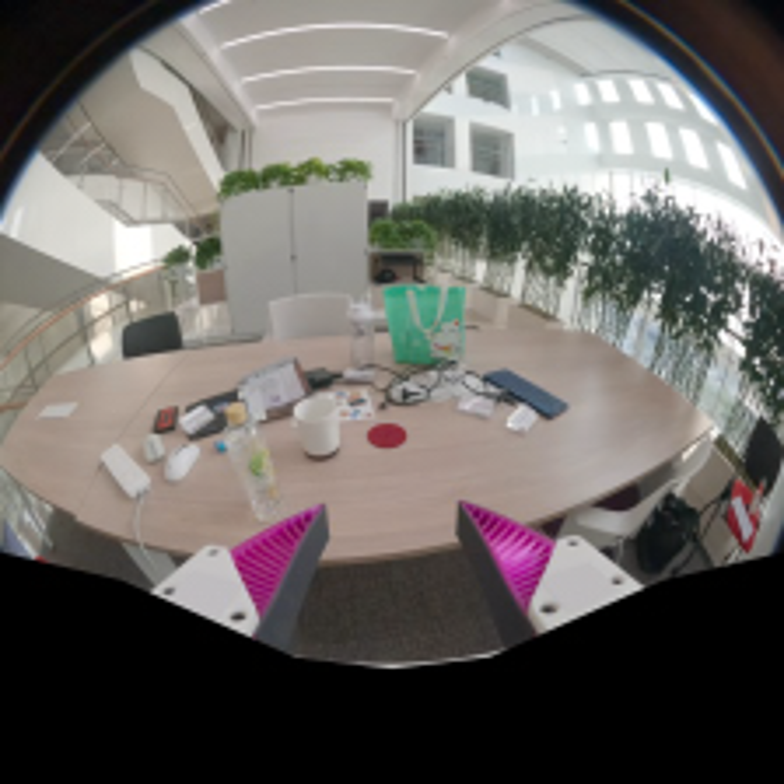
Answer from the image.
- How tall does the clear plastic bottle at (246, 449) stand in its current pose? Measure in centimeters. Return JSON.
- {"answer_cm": 19.2}
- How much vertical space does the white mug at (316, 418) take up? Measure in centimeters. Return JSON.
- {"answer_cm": 10.5}
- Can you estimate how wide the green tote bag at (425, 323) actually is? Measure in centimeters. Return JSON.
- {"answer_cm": 23.7}
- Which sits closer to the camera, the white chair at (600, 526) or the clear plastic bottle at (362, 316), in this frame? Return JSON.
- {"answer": "white chair"}
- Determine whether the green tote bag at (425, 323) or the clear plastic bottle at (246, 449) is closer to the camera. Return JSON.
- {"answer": "clear plastic bottle"}
